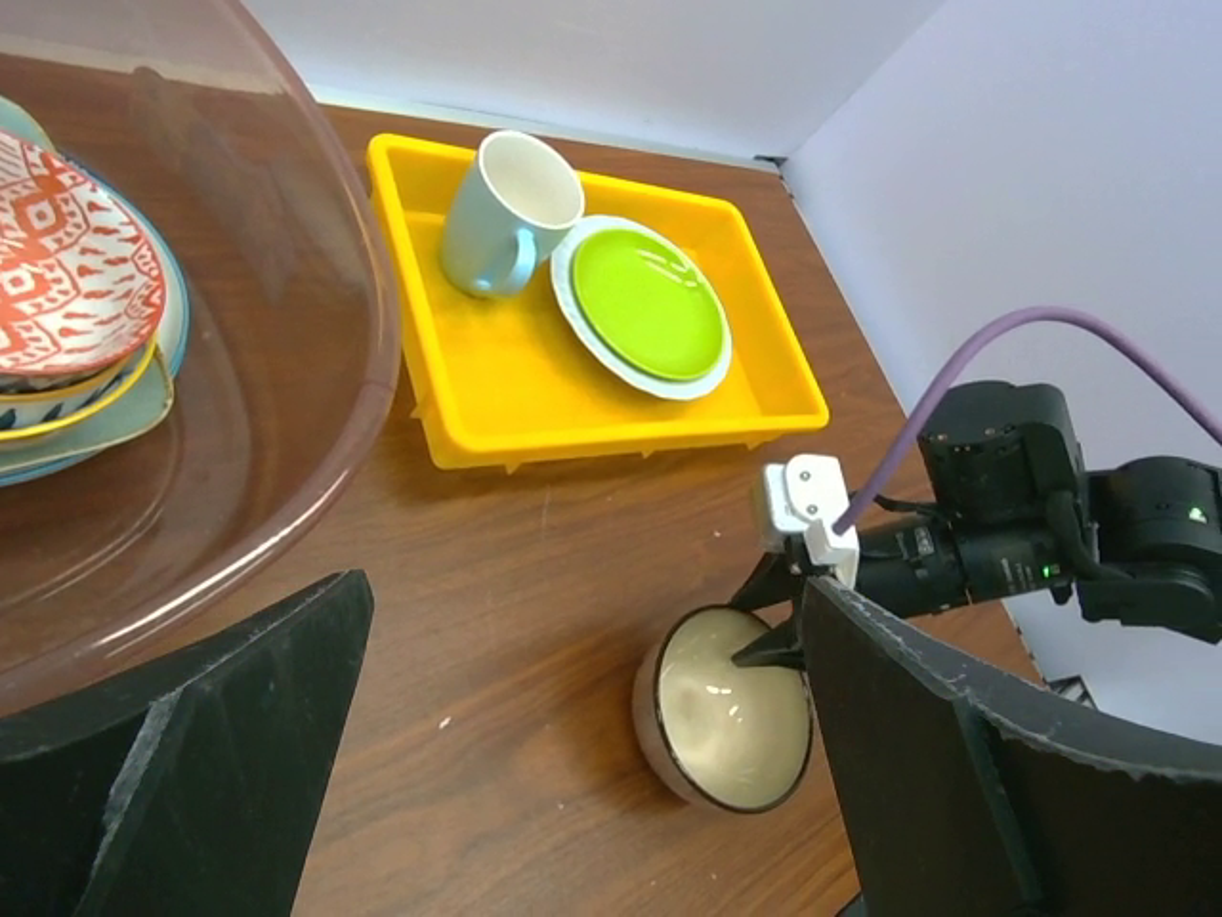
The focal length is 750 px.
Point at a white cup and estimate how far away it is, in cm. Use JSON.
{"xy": [501, 211], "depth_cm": 49.2}
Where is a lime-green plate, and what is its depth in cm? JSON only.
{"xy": [650, 302], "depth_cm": 64.0}
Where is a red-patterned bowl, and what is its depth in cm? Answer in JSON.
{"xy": [58, 258], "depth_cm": 31.4}
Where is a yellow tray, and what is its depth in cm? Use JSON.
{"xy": [573, 411], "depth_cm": 58.3}
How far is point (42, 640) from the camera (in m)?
0.345
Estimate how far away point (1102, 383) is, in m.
0.768
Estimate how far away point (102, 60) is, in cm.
40.6
